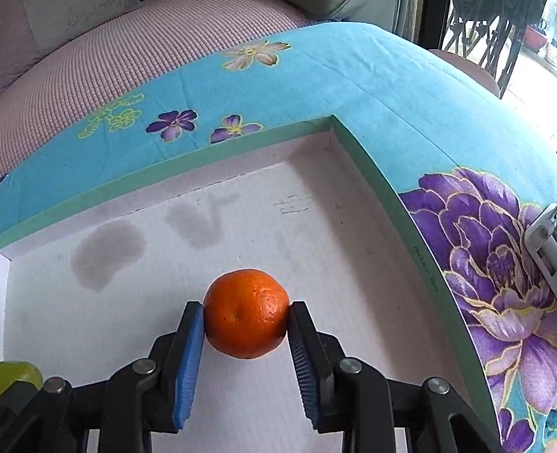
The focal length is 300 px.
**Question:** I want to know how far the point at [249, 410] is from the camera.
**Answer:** 5.1in

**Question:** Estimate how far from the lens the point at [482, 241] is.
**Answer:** 6.5in

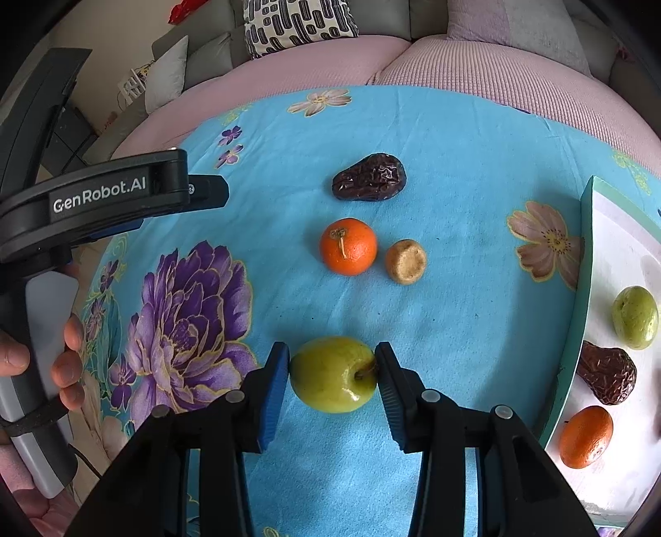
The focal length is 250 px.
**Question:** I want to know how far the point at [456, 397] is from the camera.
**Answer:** 4.5in

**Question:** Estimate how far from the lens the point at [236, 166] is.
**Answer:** 10.2in

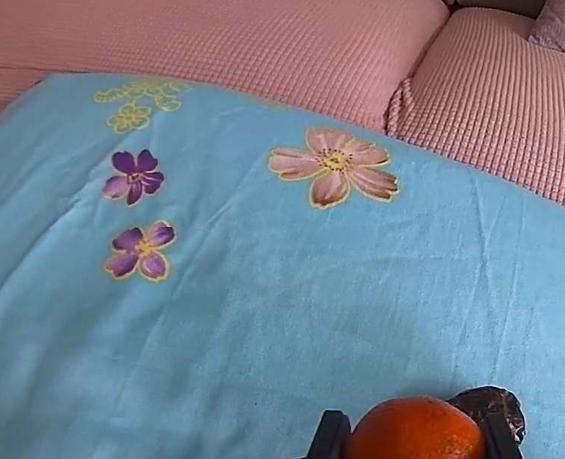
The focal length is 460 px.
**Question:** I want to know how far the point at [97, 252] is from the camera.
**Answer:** 10.2in

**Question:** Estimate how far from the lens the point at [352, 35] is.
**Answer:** 19.8in

